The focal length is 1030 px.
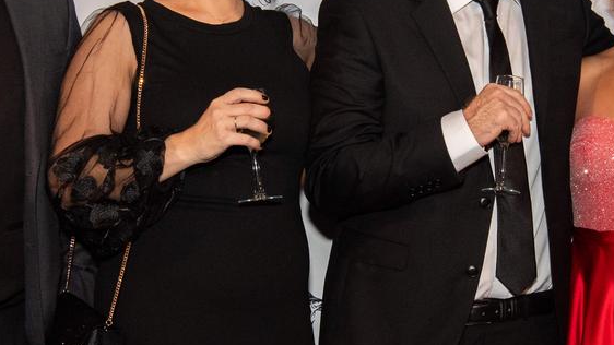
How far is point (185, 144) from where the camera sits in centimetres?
258

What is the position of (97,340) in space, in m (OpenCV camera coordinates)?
(-0.51, 0.41, 2.64)

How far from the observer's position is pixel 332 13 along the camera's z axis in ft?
9.26

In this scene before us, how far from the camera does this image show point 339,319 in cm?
272

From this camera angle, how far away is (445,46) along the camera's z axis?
107 inches

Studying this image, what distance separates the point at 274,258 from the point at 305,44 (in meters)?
0.71

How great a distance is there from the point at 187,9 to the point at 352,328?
0.99 metres

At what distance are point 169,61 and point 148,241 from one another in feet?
1.57

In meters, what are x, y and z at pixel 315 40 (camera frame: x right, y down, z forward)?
(0.03, -0.40, 3.15)

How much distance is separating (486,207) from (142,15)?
3.47 feet

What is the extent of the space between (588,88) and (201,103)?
3.83ft

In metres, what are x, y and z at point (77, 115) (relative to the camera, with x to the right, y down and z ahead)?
(-0.59, -0.15, 2.73)

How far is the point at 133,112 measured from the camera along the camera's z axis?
109 inches

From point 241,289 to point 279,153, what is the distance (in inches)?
14.9

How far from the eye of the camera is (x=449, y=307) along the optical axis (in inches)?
103

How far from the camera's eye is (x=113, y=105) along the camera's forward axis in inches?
108

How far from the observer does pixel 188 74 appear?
2782mm

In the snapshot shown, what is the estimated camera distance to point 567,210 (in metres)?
2.79
